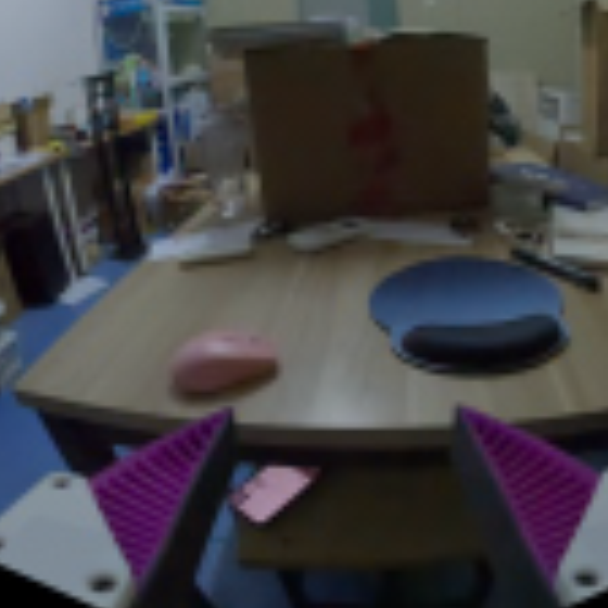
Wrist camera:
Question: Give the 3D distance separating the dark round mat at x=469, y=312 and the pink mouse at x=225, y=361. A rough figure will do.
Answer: Straight-line distance, the dark round mat at x=469, y=312 to the pink mouse at x=225, y=361: 27cm.

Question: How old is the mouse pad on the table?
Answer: The photo can't show how old the mouse pad is.

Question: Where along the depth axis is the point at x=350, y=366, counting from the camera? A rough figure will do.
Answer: By my estimate, the point at x=350, y=366 is 46cm from the camera.

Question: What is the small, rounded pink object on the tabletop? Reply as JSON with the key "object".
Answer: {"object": "computer mouse"}

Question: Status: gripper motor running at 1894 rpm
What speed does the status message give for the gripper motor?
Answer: The gripper motor is running at 1894 rpm.

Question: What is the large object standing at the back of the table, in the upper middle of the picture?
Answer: A brown cardboard box

